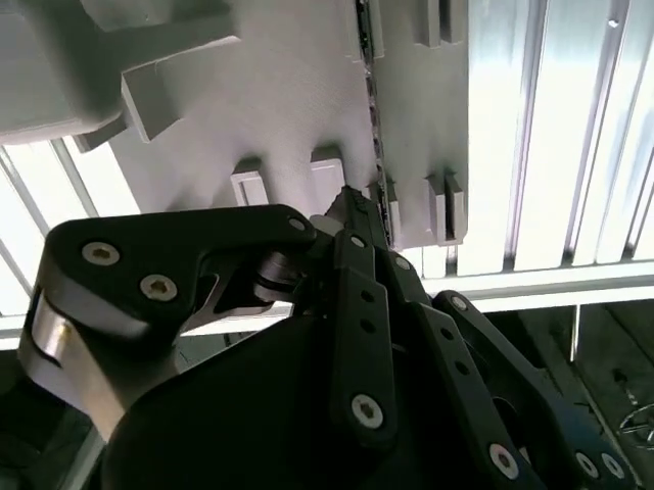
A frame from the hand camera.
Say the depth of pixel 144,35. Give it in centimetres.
Roughly 11.6 cm
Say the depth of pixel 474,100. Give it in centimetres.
Roughly 22.3 cm
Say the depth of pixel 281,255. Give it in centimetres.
Roughly 10.9 cm
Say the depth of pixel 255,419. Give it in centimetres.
Roughly 6.4 cm
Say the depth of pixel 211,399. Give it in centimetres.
Roughly 6.4 cm
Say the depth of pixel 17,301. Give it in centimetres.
Roughly 31.7 cm
